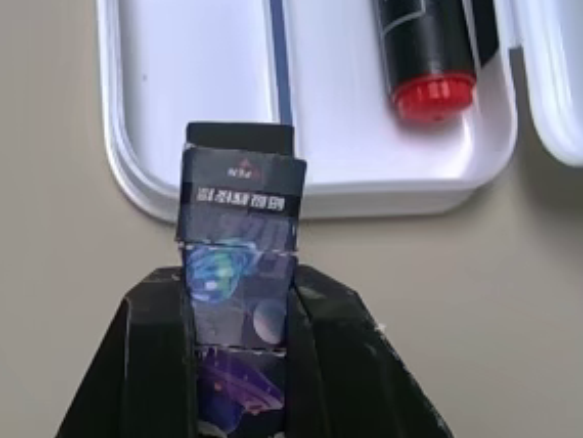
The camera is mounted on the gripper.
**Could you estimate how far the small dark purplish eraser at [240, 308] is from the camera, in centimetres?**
Around 10.7 centimetres.

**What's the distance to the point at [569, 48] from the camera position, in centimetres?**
17.7 centimetres from the camera.

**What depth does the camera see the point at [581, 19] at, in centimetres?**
I'd estimate 17.5 centimetres.

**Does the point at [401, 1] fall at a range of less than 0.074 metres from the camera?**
No.

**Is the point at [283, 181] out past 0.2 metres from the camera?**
No.

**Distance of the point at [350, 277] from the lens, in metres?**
0.178 metres from the camera.

